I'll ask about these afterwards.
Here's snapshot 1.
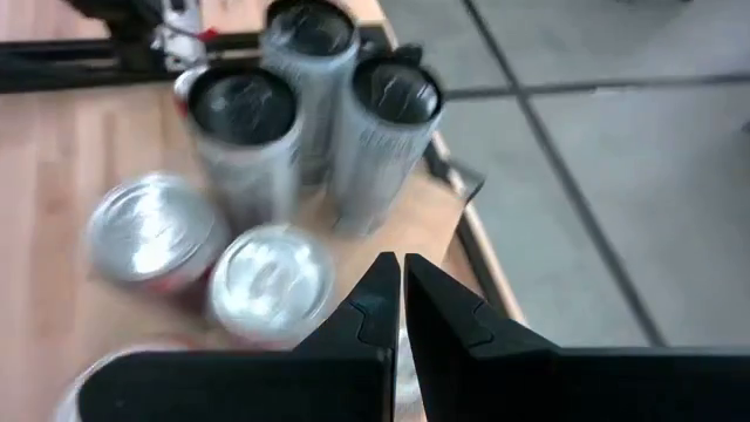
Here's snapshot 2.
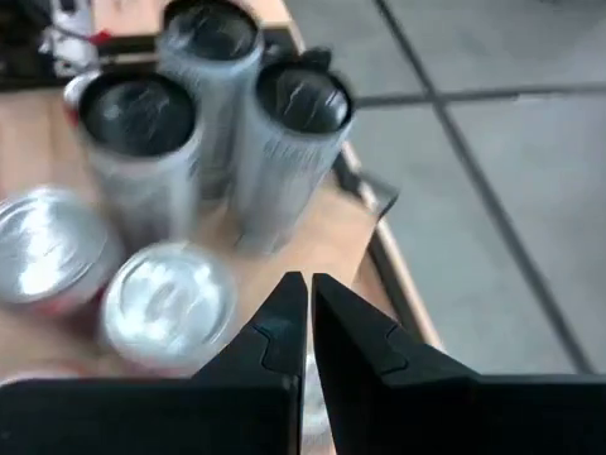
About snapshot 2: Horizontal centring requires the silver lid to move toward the right.
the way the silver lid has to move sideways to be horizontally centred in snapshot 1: right.
